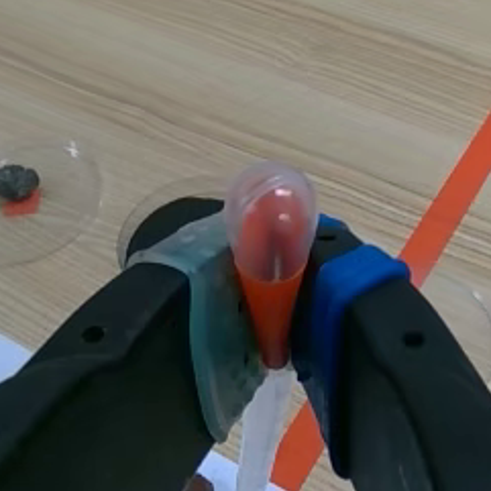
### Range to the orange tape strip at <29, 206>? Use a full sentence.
The estimated depth of the orange tape strip at <29, 206> from the camera is 46.8 centimetres.

